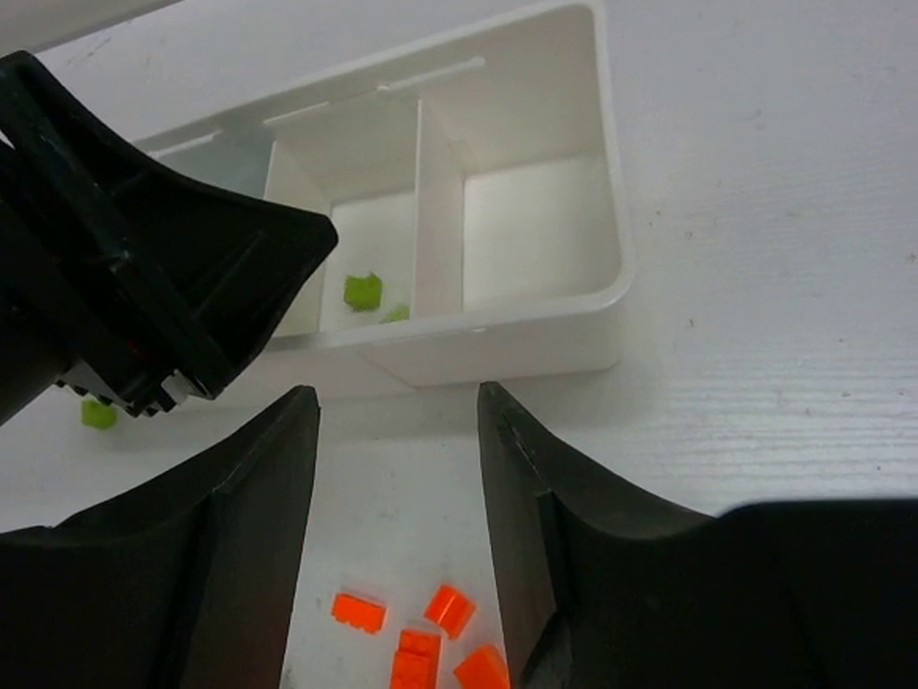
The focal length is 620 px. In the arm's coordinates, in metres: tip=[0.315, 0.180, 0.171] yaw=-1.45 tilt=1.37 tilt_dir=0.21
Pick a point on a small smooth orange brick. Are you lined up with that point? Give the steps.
Small smooth orange brick: at (484, 669)
Where the gripper would land, going straight down: (550, 504)
Gap right in the image ≈ -0.030 m
Gap up in the image ≈ -0.064 m
Image right, in the arm's axes = (cos(yaw), sin(yaw)) = (cos(-1.45), sin(-1.45)) = (0.121, -0.993)
Image up, in the arm's axes = (-sin(yaw), cos(yaw)) = (0.993, 0.121)
Move = gap right × image right + gap up × image up = -0.030 × (0.121, -0.993) + (-0.064) × (0.993, 0.121) = (-0.067, 0.022) m
Goal = tip + move = (0.315, 0.180) + (-0.067, 0.022) = (0.248, 0.202) m
Distance to move = √((-0.067)² + 0.022²) = 0.071 m
Lined up (within 0.02 m)? 0.071 ≥ 0.02, so no
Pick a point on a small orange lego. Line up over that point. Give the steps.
Small orange lego: at (355, 611)
Where the gripper would land, going straight down: (550, 504)
Gap right in the image ≈ -0.094 m
Gap up in the image ≈ -0.041 m
Image right, in the arm's axes = (cos(yaw), sin(yaw)) = (cos(-1.45), sin(-1.45)) = (0.121, -0.993)
Image up, in the arm's axes = (-sin(yaw), cos(yaw)) = (0.993, 0.121)
Move = gap right × image right + gap up × image up = -0.094 × (0.121, -0.993) + (-0.041) × (0.993, 0.121) = (-0.052, 0.088) m
Goal = tip + move = (0.315, 0.180) + (-0.052, 0.088) = (0.263, 0.268) m
Distance to move = √((-0.052)² + 0.088²) = 0.102 m
Lined up already (within 0.02 m)? 0.102 ≥ 0.02, so no
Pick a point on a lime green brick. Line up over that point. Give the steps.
Lime green brick: at (99, 421)
Where the gripper would land, going straight down: (550, 504)
Gap right in the image ≈ -0.277 m
Gap up in the image ≈ 0.071 m
Image right, in the arm's axes = (cos(yaw), sin(yaw)) = (cos(-1.45), sin(-1.45)) = (0.121, -0.993)
Image up, in the arm's axes = (-sin(yaw), cos(yaw)) = (0.993, 0.121)
Move = gap right × image right + gap up × image up = -0.277 × (0.121, -0.993) + 0.071 × (0.993, 0.121) = (0.037, 0.284) m
Goal = tip + move = (0.315, 0.180) + (0.037, 0.284) = (0.352, 0.464) m
Distance to move = √(0.037² + 0.284²) = 0.286 m
Lined up already (within 0.02 m)? 0.286 ≥ 0.02, so no
